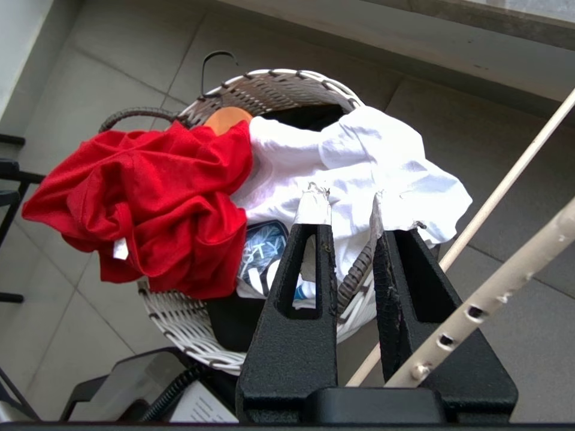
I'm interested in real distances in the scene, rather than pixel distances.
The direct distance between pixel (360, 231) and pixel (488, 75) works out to 408 millimeters.
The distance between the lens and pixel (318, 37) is 787 millimeters.
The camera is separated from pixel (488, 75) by 566 millimeters.
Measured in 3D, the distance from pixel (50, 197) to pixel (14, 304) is 1111 millimeters.
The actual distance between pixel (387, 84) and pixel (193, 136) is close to 452 millimeters.
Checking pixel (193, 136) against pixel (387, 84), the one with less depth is pixel (193, 136).
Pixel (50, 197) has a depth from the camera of 430 millimeters.
